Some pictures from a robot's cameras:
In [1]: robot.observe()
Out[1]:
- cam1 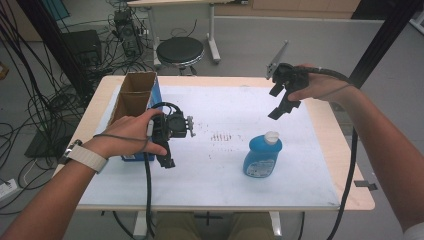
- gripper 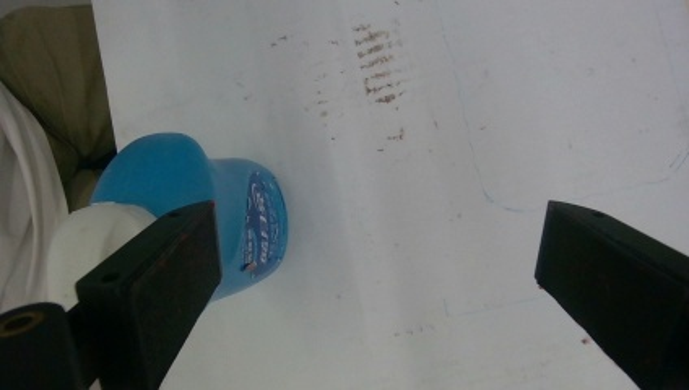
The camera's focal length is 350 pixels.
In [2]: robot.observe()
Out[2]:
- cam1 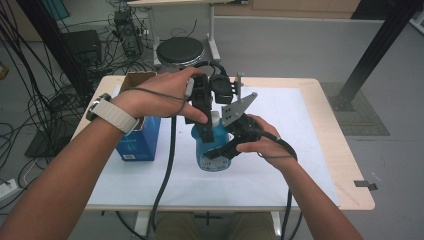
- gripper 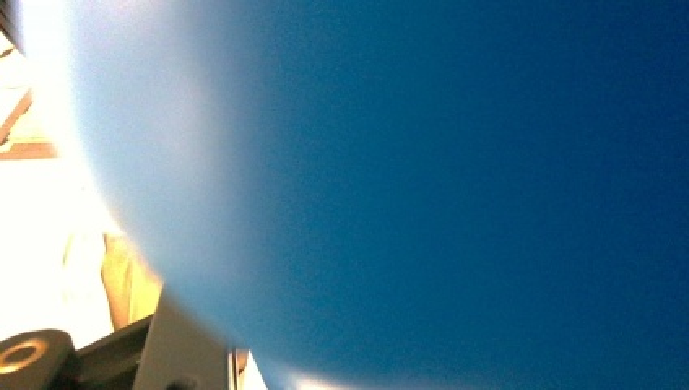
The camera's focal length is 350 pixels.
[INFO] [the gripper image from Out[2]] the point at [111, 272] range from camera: 36 cm
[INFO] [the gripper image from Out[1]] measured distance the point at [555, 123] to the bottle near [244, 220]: 27 cm
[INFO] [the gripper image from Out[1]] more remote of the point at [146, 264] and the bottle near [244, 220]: The bottle near [244, 220]
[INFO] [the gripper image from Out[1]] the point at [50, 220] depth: 39 cm
